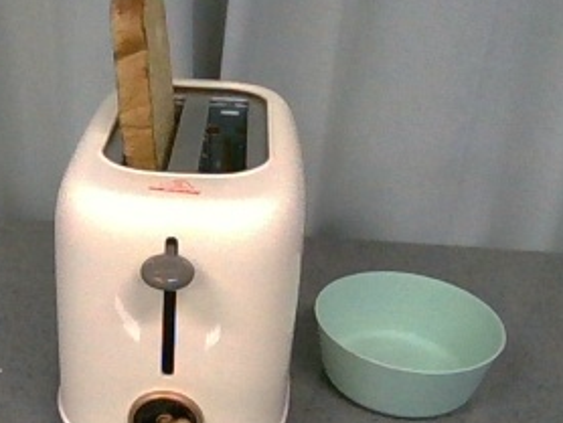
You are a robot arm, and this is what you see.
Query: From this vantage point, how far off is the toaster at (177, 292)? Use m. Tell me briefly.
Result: Depth: 0.375 m.
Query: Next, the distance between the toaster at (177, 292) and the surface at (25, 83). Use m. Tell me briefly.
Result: About 0.379 m.
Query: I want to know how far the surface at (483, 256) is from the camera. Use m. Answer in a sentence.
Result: Its depth is about 0.743 m.
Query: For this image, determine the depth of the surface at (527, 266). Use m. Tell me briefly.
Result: Estimated at 0.731 m.
